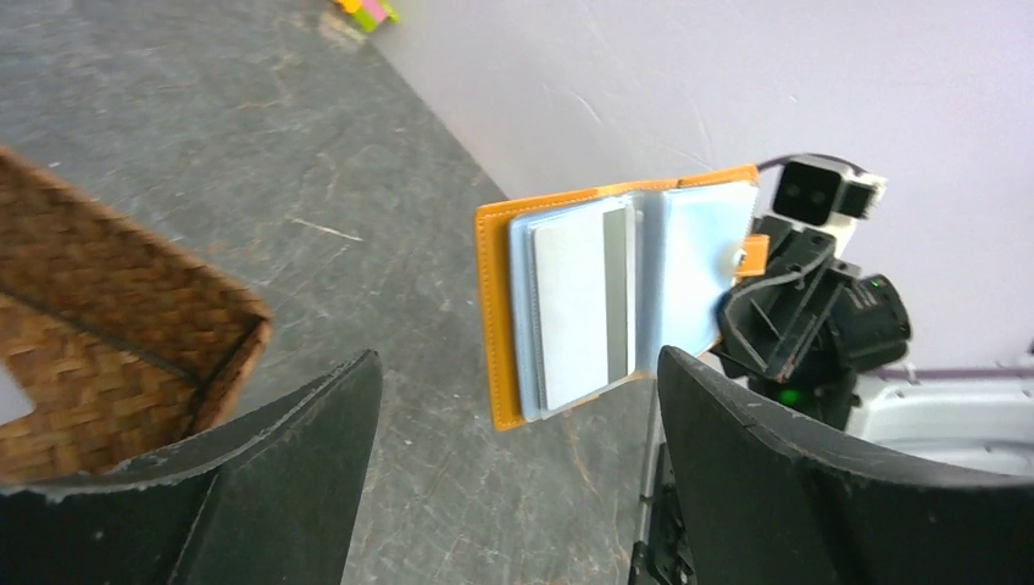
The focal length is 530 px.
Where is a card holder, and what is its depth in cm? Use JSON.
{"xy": [640, 201], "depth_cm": 23.8}
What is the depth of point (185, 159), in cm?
36.5
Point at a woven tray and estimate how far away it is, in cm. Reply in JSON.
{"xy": [134, 332], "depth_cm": 25.5}
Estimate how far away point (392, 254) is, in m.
0.478
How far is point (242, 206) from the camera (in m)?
0.378
